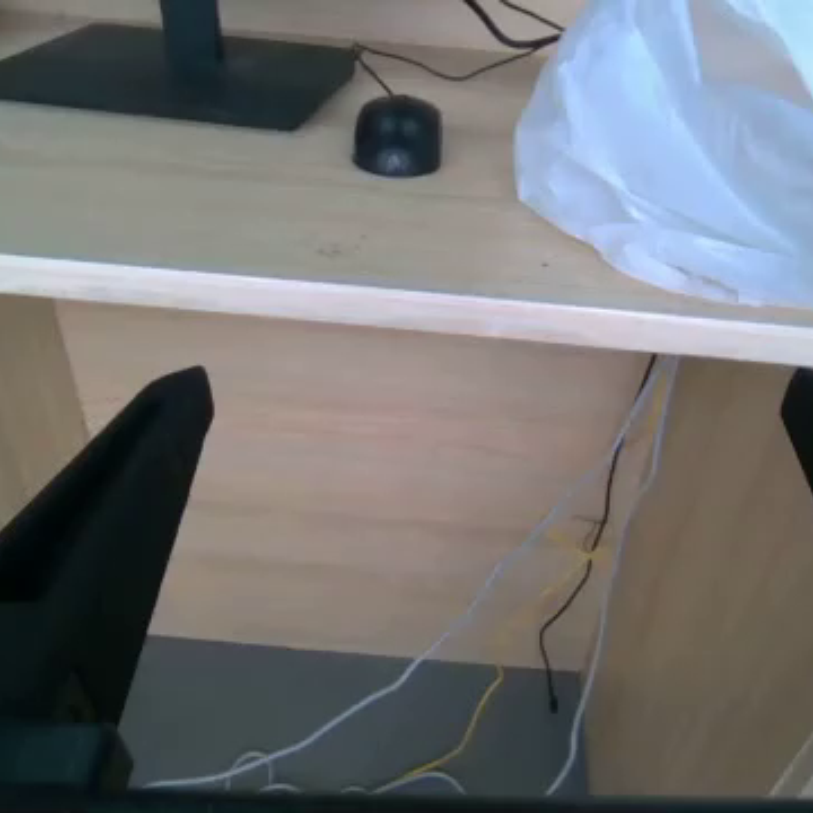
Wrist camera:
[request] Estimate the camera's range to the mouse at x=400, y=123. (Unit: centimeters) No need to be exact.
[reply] approx. 40 centimeters
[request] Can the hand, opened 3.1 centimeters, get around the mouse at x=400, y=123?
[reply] no
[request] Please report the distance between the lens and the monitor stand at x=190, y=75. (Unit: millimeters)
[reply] approx. 495 millimeters
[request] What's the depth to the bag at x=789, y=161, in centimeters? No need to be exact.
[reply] approx. 26 centimeters
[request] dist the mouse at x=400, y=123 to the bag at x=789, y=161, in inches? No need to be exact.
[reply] approx. 8 inches
